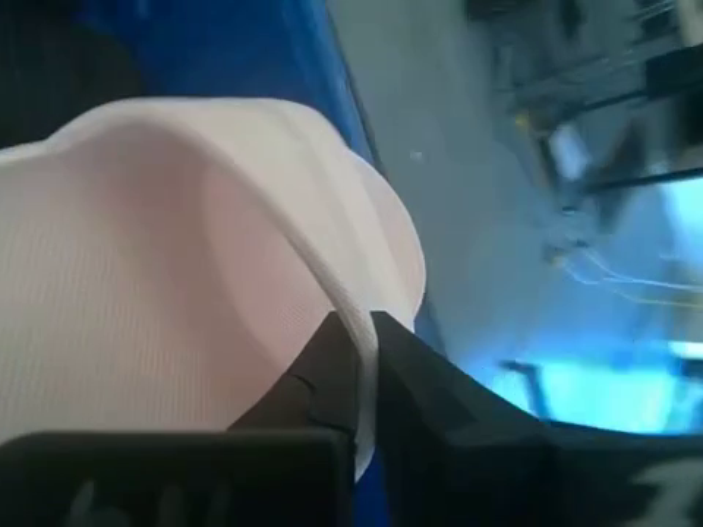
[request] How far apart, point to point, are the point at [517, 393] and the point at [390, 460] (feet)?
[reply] 9.3 ft
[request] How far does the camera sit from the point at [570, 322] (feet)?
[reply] 10.5 ft
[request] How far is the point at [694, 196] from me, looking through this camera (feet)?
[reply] 14.8 ft
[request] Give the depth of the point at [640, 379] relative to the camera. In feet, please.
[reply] 13.5 ft
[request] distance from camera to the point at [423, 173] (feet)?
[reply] 7.2 ft
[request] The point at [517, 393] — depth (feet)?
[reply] 8.8 ft
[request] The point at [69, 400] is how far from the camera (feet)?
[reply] 0.4 ft
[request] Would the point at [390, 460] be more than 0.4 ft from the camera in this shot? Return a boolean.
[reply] false
